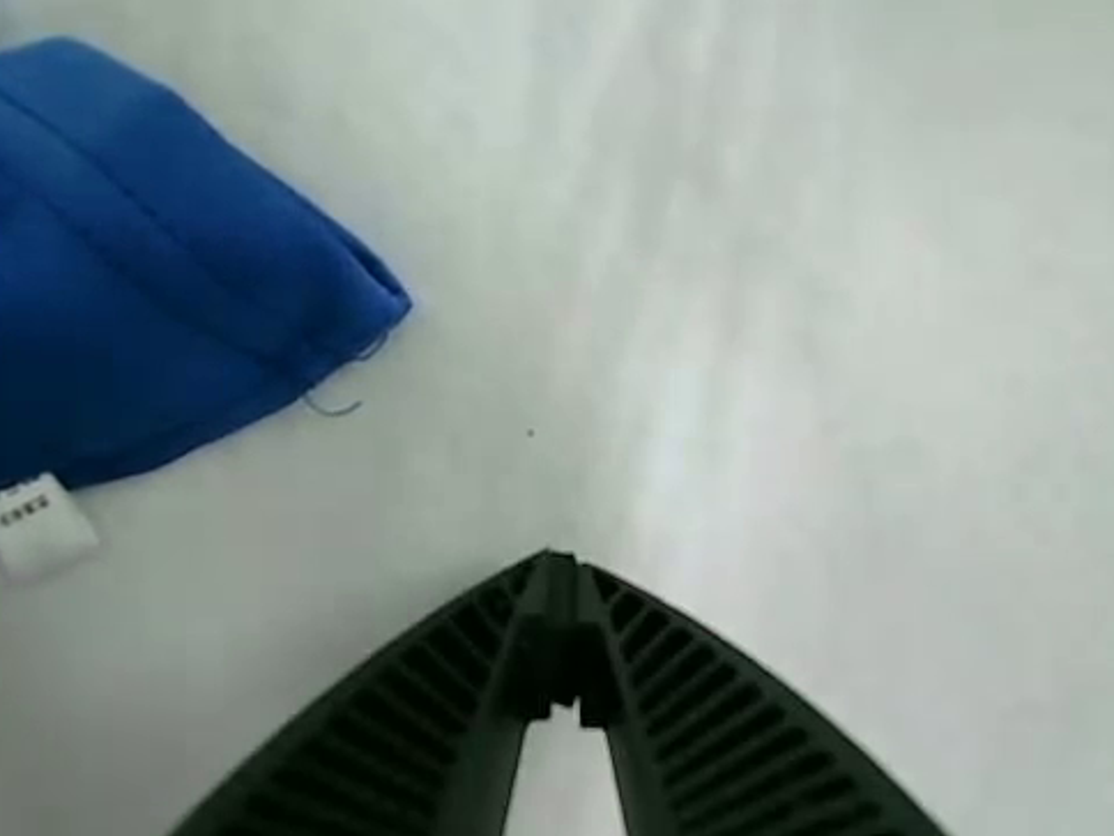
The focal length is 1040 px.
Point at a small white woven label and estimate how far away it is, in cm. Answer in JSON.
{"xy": [26, 526], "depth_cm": 14.0}
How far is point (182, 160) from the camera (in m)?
0.107
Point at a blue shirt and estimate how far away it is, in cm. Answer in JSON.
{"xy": [77, 300], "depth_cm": 10.9}
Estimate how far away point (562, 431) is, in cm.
13.3
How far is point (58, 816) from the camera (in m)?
0.147
